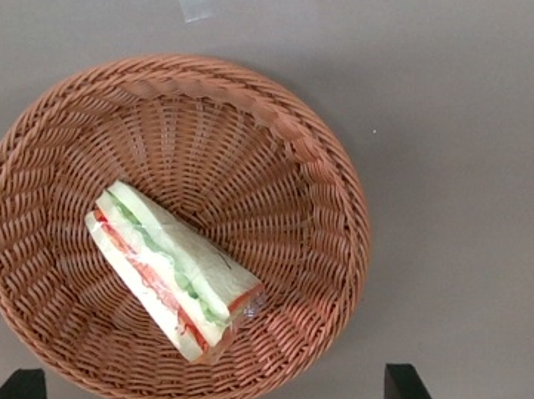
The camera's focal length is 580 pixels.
Prompt: I need the width of the sandwich.
Response: 6.3 cm

Prompt: Estimate depth: the basket.
Response: 45.8 cm

